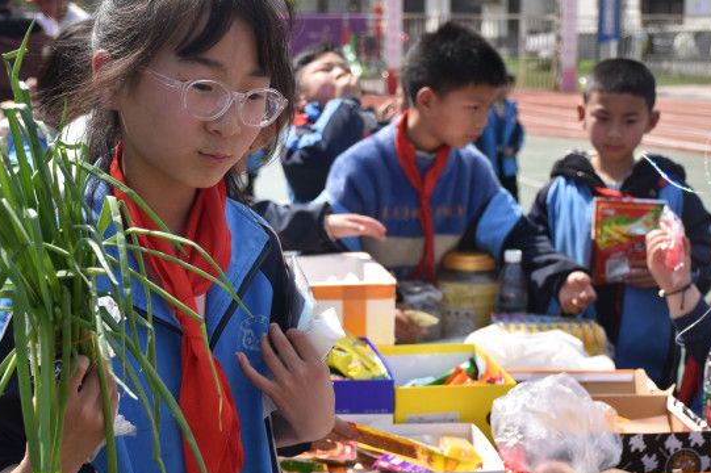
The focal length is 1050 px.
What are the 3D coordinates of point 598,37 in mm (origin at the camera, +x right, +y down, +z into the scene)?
(5129, -4200, 22125)

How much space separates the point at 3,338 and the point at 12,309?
0.18 meters

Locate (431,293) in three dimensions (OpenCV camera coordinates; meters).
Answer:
(0.21, 0.16, 2.89)

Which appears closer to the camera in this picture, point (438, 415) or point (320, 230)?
point (438, 415)

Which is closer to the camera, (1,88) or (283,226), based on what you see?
(283,226)

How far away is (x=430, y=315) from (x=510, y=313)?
265 millimetres

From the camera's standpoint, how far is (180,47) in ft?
4.35

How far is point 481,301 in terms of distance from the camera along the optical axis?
2957 mm

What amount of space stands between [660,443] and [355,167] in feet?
4.32

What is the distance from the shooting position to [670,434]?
2060mm

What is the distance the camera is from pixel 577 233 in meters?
3.06

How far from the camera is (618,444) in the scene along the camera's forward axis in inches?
80.5

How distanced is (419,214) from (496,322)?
451 mm

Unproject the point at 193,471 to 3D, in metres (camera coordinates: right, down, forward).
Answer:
(-0.20, 0.29, 1.30)

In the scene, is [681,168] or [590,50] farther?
[590,50]

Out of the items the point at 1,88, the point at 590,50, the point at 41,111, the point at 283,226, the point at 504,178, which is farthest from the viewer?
the point at 590,50

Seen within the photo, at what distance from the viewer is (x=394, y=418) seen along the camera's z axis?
84.8 inches

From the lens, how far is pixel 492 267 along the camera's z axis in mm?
3025

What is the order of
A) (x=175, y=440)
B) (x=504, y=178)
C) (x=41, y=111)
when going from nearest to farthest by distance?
1. (x=175, y=440)
2. (x=41, y=111)
3. (x=504, y=178)

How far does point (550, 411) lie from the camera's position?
2066 millimetres

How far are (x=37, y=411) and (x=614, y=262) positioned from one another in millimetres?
2186

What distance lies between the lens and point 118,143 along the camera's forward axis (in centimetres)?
143

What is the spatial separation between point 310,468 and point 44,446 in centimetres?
102
